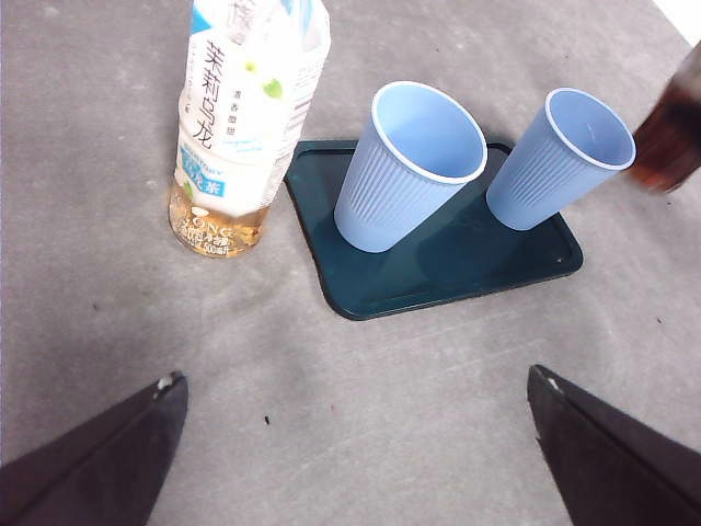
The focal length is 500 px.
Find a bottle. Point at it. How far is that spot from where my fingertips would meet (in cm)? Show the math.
Where the fingertips would meet: pixel (362, 383), depth ≈ 12.3 cm
Bottle: pixel (256, 52), depth ≈ 20.9 cm
Forward = object depth - fingertip depth = 20.9 - 12.3 = 8.6 cm
Right of the fingertips ≈ -4.4 cm
Down from the fingertips ≈ -11.9 cm
Straight-line distance = √(forward² + right² + down²) = √(8.6² + (-4.4)² + (-11.9)²) = 15.3 cm
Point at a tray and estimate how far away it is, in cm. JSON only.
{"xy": [461, 254], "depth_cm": 42.4}
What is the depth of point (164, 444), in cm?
11.0
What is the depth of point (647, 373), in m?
0.441
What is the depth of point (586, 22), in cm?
75.7
